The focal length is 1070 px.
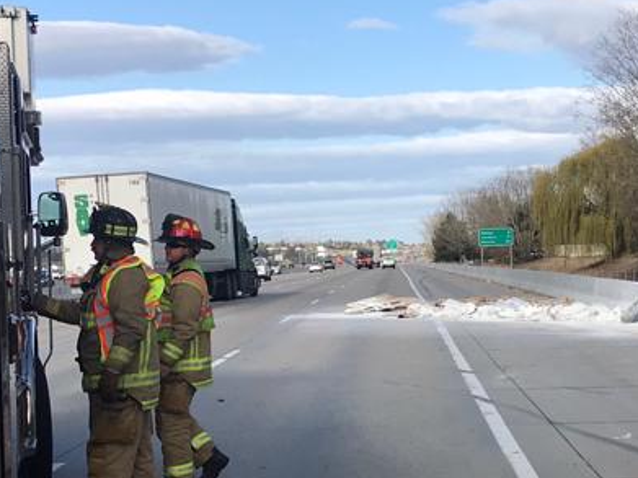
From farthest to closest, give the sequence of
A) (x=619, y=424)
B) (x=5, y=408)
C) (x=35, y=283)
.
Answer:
(x=619, y=424) > (x=35, y=283) > (x=5, y=408)

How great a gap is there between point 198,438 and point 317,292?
1602 inches

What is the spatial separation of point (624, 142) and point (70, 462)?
39807mm

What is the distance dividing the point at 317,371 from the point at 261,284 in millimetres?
55226

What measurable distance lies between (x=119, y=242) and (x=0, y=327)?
0.91 metres

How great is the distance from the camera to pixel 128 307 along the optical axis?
622 centimetres

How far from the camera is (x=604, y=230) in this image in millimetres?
60397

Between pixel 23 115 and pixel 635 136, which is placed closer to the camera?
pixel 23 115

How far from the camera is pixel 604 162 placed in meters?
53.5

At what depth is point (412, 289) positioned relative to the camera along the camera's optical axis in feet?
172

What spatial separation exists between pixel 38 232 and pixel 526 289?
44.0 meters

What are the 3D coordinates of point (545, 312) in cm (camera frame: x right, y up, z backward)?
(603, -195, -2808)

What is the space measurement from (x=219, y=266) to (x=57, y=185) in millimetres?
8623

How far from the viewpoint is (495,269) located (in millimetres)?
66698

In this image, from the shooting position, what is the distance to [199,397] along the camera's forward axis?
43.0 ft

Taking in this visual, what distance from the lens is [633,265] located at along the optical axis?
58.9 metres

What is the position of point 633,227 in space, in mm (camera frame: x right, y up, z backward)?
(16267, 592, -54392)

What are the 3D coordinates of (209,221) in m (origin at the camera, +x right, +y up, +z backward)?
(-3.97, 0.65, -39.34)

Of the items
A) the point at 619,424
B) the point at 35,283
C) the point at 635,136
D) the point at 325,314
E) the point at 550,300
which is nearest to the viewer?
the point at 35,283

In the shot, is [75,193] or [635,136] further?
[635,136]

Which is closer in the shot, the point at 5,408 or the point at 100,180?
the point at 5,408

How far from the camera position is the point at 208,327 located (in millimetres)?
7818

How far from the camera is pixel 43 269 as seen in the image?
799 cm
